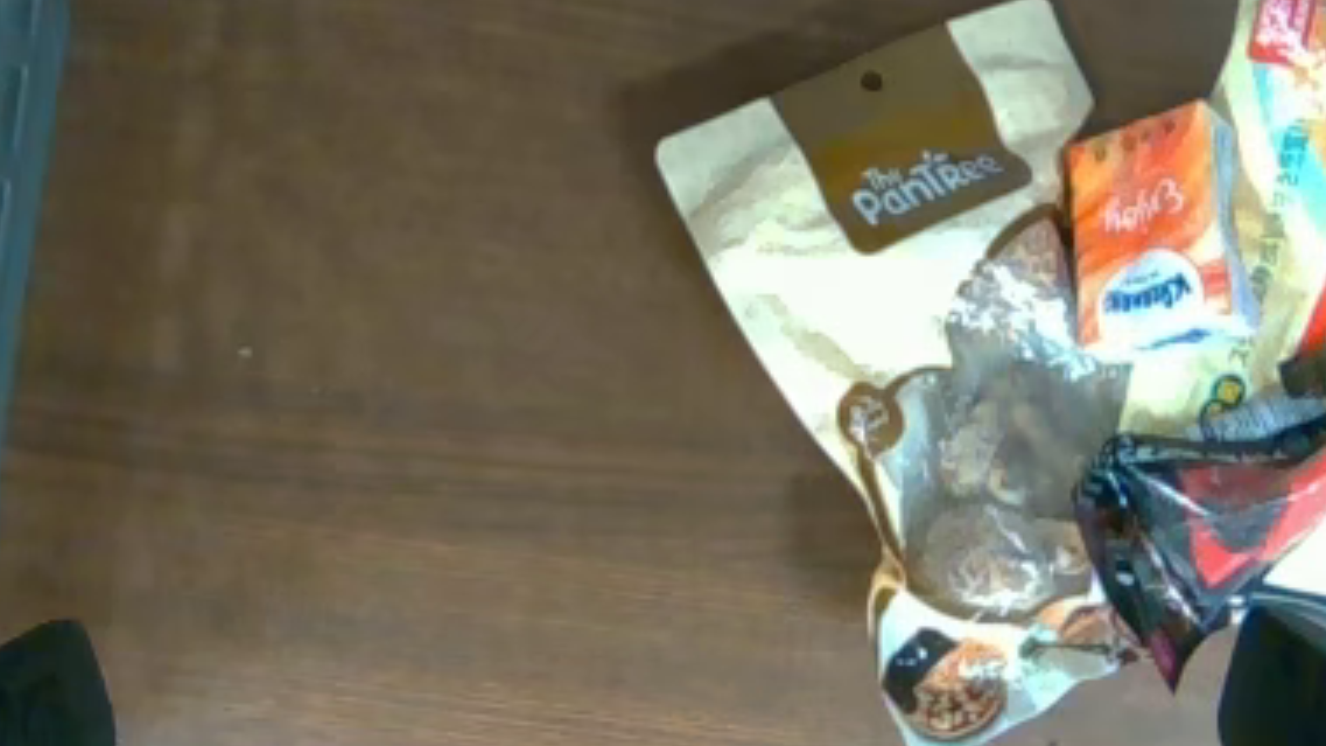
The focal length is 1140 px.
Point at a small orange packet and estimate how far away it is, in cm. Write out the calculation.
Pixel: (1166, 292)
Edges: (1141, 120), (1170, 346)
Size in pixels = √((1170 - 1141)² + (346 - 120)²) = 228 px
Physical size ≈ 7.4 cm
Distance = focal length · physical size / size in pixels = 1140 · 7.4 / 228 = 37.0 cm
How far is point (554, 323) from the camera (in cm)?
39.7
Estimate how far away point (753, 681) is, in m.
0.39
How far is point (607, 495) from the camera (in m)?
0.39
